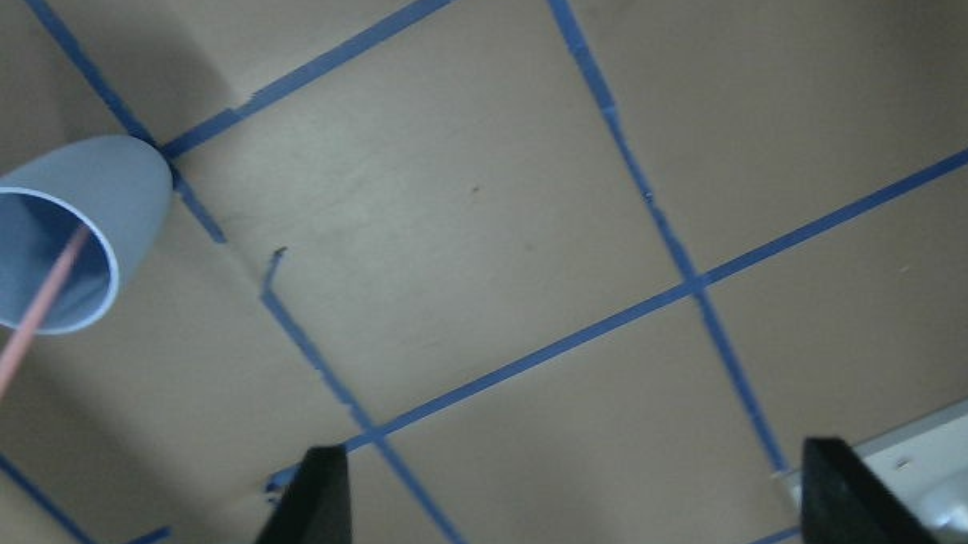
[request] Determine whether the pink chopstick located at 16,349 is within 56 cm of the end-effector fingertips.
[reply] Yes.
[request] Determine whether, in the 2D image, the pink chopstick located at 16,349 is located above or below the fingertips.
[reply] Above.
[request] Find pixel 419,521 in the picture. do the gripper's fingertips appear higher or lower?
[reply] Higher.
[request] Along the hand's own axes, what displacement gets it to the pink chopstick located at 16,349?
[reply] Left 24.6 cm, then down 3.3 cm, then forward 18.4 cm.
